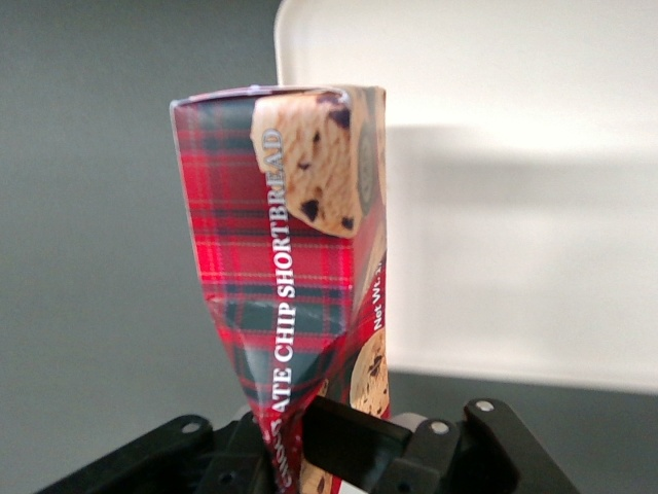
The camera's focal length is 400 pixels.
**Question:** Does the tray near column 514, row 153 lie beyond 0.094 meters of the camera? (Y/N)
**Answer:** Y.

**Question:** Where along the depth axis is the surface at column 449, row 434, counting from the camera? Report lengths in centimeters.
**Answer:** Roughly 10.5 centimeters.

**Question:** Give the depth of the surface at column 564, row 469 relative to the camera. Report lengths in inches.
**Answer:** Roughly 11.2 inches.

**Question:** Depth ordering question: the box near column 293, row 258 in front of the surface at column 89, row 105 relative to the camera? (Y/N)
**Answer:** Y.

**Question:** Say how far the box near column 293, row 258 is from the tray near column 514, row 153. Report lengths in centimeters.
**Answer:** Roughly 17.7 centimeters.

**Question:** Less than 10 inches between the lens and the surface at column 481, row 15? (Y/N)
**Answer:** Y.

